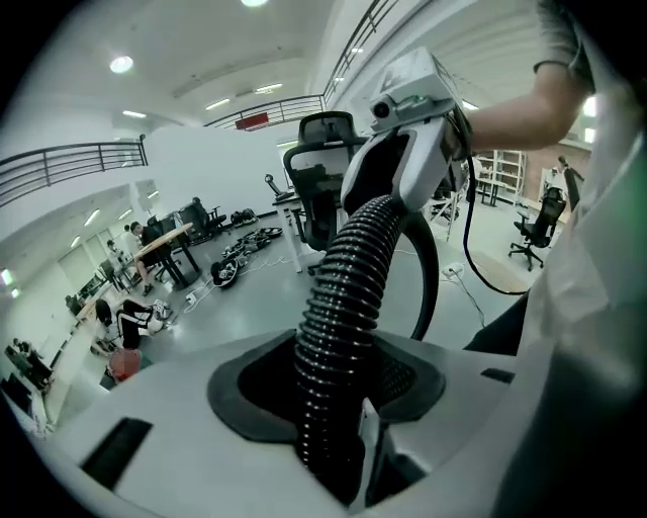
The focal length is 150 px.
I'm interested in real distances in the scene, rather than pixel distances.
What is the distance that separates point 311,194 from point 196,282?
7.143 feet

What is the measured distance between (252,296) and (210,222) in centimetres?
316.0

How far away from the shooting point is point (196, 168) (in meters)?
3.091

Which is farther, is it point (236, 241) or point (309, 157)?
point (236, 241)

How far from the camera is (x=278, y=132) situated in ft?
14.244

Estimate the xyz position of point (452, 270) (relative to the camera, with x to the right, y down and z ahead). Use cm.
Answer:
(121.0, 13.9, 118.1)

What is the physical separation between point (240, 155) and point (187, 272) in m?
3.213

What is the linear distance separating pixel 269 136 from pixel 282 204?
3657 mm

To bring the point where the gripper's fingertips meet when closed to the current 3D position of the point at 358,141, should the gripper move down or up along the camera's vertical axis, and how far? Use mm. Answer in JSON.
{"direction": "up", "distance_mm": 651}

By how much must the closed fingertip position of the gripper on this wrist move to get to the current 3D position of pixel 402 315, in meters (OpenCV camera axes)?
(0.557, 0.369, 0.866)

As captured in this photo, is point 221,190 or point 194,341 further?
point 221,190

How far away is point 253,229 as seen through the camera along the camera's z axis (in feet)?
11.364

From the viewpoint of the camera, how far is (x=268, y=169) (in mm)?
3730

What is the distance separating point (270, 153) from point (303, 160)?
12.741ft

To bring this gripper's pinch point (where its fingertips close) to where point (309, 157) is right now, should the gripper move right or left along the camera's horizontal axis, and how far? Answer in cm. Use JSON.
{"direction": "left", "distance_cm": 7.7}

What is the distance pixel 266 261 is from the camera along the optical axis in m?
2.005

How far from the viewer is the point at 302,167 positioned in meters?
0.747

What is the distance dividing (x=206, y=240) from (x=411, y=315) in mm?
4664

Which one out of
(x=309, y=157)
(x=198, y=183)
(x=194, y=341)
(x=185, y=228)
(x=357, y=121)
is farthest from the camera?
(x=198, y=183)

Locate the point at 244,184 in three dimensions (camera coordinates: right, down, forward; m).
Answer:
(-2.175, -1.962, 3.710)

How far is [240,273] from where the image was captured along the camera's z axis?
6.087 feet

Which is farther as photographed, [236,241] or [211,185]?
[211,185]

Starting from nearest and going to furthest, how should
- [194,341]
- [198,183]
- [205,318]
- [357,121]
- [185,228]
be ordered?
[194,341]
[205,318]
[185,228]
[357,121]
[198,183]

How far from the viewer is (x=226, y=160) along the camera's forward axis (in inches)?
129.49

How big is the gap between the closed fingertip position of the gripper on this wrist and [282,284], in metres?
1.500

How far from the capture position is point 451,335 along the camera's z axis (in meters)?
0.742

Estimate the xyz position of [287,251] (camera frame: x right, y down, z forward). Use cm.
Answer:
(-50.9, -6.4, 214.4)
